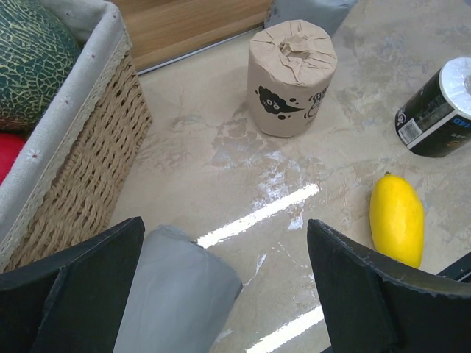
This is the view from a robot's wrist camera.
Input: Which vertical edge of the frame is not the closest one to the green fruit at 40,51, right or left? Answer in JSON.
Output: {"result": "right"}
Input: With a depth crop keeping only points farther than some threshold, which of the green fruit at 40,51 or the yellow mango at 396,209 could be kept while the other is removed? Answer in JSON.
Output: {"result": "the yellow mango"}
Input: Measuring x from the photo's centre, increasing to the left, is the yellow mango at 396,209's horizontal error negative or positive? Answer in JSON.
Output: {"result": "negative"}
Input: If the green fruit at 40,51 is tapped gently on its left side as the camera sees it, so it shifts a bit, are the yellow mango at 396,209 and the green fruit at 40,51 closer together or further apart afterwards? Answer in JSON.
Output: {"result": "closer together"}
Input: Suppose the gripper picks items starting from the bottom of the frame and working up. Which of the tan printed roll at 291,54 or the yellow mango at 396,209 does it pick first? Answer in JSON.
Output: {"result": "the yellow mango"}
